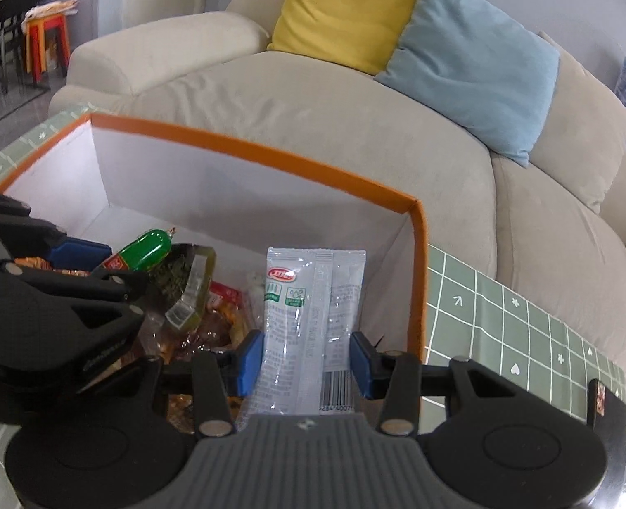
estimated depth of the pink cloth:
No pink cloth in this image
farther of the green grid-patterned tablecloth at (497, 322) and the point at (462, 366):
The green grid-patterned tablecloth at (497, 322)
can see the white-grey sachet:
Yes
